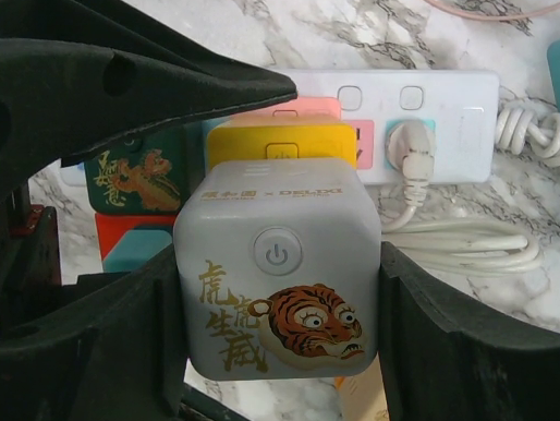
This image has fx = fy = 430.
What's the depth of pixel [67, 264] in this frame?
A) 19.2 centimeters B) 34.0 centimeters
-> B) 34.0 centimeters
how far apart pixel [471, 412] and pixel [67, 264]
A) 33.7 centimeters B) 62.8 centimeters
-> A) 33.7 centimeters
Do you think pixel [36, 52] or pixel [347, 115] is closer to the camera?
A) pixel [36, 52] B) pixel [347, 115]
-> A) pixel [36, 52]
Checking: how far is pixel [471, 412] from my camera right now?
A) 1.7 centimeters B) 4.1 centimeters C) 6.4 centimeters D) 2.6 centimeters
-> C) 6.4 centimeters
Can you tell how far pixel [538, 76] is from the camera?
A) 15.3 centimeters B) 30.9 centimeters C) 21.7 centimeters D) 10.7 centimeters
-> B) 30.9 centimeters
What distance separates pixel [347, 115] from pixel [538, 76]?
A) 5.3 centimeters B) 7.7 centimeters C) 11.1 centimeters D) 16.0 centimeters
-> D) 16.0 centimeters
